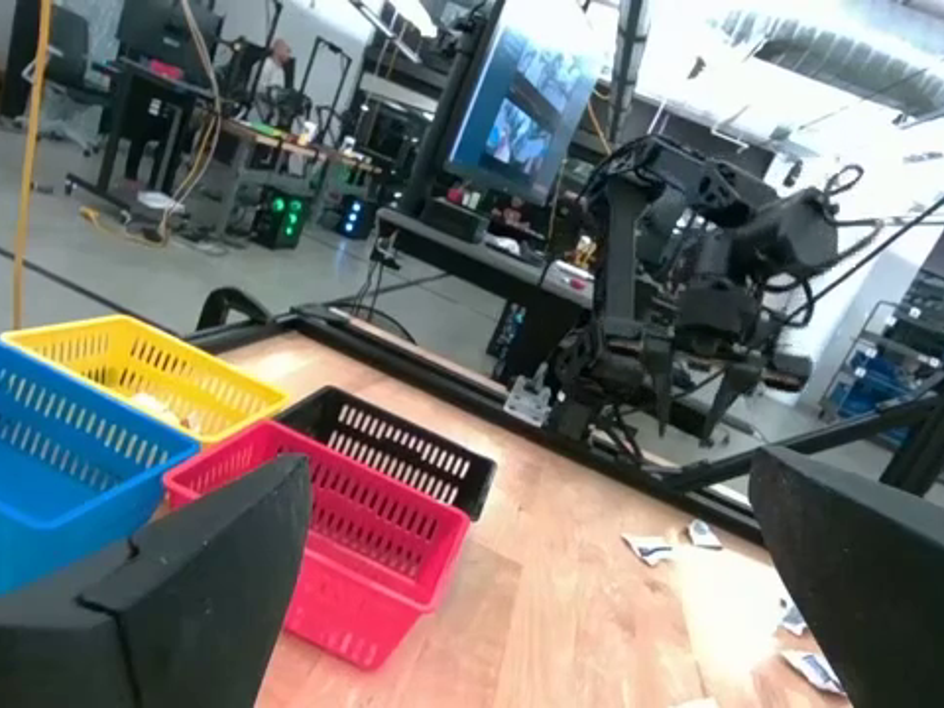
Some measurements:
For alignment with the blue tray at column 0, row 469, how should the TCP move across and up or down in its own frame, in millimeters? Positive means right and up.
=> [-270, -121]
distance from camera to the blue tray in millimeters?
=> 351
